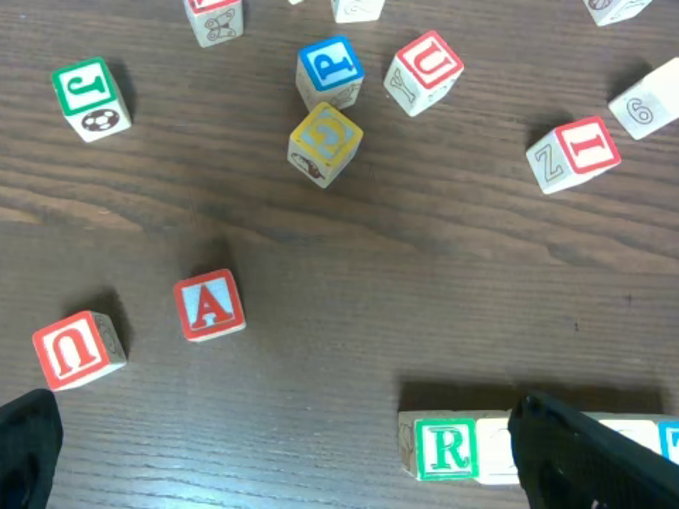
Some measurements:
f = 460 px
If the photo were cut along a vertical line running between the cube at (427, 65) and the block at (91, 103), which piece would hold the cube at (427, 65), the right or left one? right
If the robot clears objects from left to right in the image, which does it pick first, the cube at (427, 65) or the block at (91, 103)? the block
